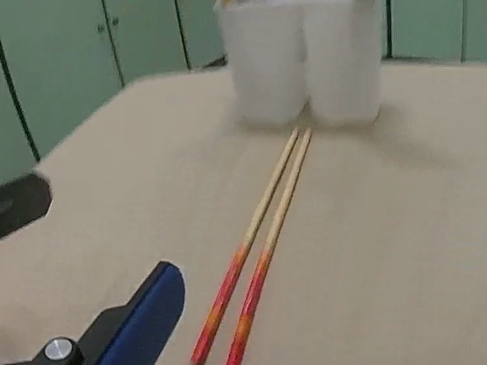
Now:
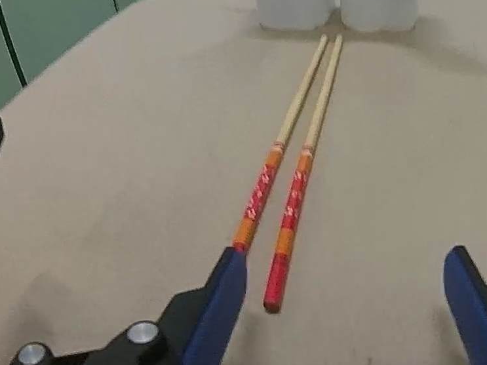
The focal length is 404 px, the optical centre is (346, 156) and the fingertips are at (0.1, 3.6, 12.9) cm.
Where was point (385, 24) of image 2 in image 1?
[350, 116]
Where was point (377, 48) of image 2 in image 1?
[340, 143]
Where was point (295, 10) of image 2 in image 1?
[269, 106]
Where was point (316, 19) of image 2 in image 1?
[289, 113]
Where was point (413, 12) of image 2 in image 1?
[375, 104]
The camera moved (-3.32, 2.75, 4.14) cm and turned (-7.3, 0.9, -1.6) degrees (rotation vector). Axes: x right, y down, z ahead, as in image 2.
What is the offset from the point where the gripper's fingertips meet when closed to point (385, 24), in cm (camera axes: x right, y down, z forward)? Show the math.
Match in image 1: (350, 116)
Lens distortion: too large to triangulate
Depth ~ 32.6 cm
Right of the camera ~ 3.3 cm
Down from the camera ~ -11.1 cm
Offset = (right, down, depth) - fingertips = (3.3, -11.1, 32.6) - (0.1, 3.6, 12.9) = (3.2, -14.7, 19.7) cm
Between the fingers? no
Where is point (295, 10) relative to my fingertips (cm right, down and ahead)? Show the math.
Match in image 1: (269, 106)
Lens distortion: too large to triangulate
Depth ~ 32.9 cm
Right of the camera ~ -4.4 cm
Down from the camera ~ -12.6 cm
Offset = (right, down, depth) - fingertips = (-4.4, -12.6, 32.9) - (0.1, 3.6, 12.9) = (-4.5, -16.2, 20.0) cm
Between the fingers? no
